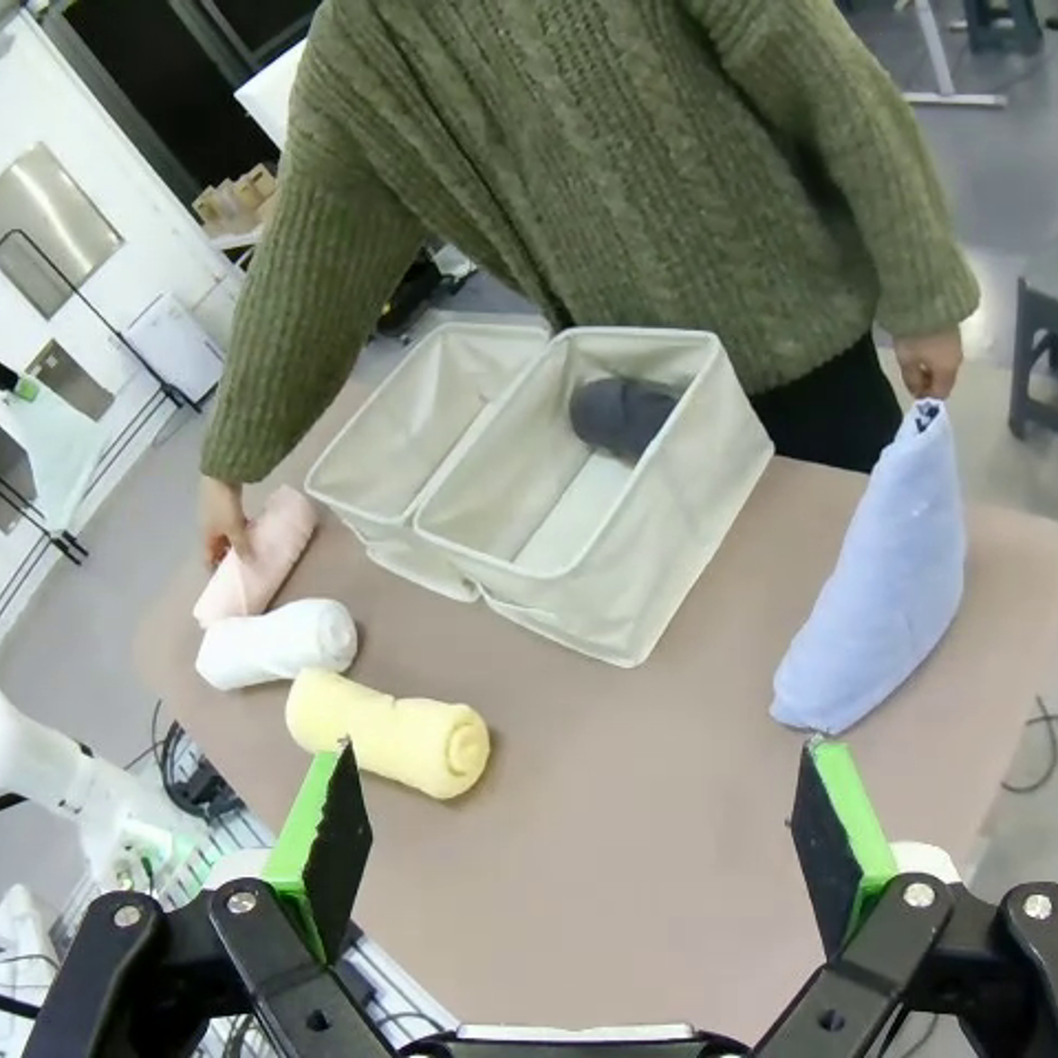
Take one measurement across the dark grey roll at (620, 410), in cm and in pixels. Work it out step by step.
True size ≈ 8.1 cm
Edges: (604, 449), (634, 378)
Size in the image = √((634 − 604)² + (449 − 378)²) = 77 px
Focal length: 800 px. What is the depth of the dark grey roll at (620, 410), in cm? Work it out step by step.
Depth = focal length × true size / size in the image = 800 × 8.1 / 77 = 84.2 cm
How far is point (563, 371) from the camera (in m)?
0.850
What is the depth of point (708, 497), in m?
0.718
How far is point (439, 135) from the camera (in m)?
0.657
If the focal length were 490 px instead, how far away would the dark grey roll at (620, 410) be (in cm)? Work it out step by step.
Depth = focal length × true size / size in the image = 490 × 8.1 / 77 = 51.5 cm
